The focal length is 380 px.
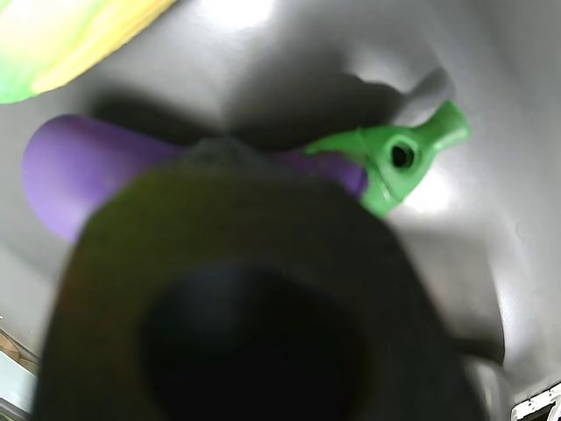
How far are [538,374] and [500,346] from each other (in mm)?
115

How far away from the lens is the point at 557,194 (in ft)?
0.382

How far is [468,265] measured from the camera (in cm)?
14.2

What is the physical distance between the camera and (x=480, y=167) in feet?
0.371

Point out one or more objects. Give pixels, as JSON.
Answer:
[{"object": "brinjal", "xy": [71, 171]}]

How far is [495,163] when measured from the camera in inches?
4.38

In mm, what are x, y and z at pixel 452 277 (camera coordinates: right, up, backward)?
(79, -28, -147)

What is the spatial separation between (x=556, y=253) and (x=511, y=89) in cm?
9.5

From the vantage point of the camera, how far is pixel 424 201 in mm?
123

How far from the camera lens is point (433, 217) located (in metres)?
0.127

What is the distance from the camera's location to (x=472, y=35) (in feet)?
0.283

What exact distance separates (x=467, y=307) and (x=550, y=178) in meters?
0.078

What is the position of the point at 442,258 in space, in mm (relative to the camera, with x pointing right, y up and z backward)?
(69, -18, -140)

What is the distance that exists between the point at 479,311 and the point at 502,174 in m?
0.086

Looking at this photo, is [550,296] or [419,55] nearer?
[419,55]

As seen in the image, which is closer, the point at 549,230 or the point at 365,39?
the point at 365,39

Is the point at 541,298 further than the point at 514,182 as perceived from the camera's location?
Yes

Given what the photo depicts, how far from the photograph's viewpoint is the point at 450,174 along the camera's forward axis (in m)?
0.116
